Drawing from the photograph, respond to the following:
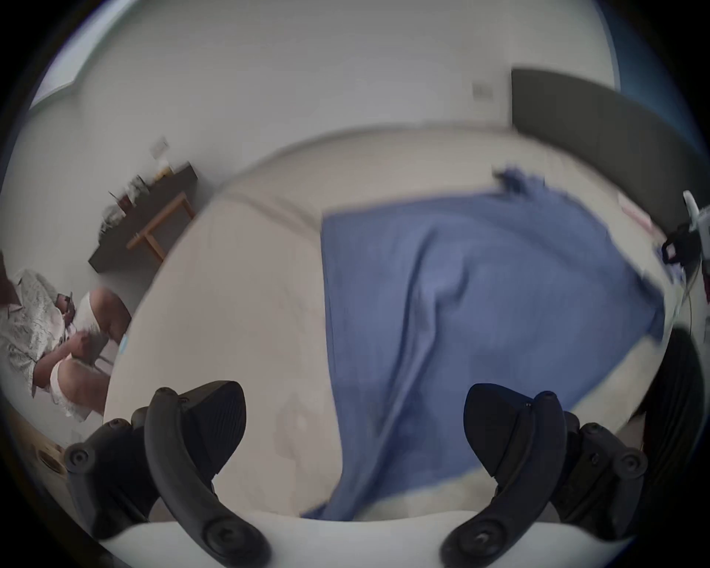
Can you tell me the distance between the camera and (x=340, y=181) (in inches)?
22.37

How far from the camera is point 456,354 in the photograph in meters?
0.212

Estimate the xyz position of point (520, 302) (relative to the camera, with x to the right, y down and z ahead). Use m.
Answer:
(0.222, 0.024, 0.227)

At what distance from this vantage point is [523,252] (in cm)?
27.8

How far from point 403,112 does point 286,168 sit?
0.820m

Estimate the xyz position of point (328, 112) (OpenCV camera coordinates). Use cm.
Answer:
(-15.6, -101.2, 95.3)

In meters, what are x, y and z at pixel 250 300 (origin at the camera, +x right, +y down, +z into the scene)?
(-0.179, 0.025, 0.332)

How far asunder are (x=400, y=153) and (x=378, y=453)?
32.73 inches

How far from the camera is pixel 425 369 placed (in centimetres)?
20.8

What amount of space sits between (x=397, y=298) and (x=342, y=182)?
0.438m

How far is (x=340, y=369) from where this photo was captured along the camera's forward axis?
230 mm

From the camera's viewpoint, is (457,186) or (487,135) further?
(487,135)

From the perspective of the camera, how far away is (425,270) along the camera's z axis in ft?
0.968

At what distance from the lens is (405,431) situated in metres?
0.172

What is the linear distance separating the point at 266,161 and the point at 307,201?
0.910 meters

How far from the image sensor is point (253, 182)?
82.7 cm

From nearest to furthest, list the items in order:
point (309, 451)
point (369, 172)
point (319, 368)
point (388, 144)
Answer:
point (309, 451), point (319, 368), point (369, 172), point (388, 144)

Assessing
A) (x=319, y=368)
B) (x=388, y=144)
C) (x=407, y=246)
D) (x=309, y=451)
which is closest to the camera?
(x=309, y=451)

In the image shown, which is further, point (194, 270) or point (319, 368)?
point (194, 270)

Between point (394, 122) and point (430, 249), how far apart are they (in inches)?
46.92

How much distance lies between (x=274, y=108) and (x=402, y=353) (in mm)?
1386

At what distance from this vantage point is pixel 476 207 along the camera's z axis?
0.376 meters

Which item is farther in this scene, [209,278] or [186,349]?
[209,278]
